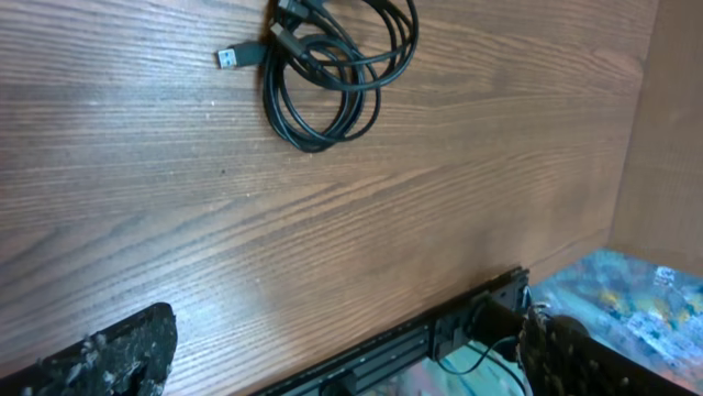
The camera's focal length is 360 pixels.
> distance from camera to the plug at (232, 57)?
271 millimeters
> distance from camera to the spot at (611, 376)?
63 millimeters
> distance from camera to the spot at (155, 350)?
85 millimeters
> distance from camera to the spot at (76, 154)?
233 millimeters
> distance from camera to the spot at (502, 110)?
497 millimeters
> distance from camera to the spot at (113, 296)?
266 millimeters
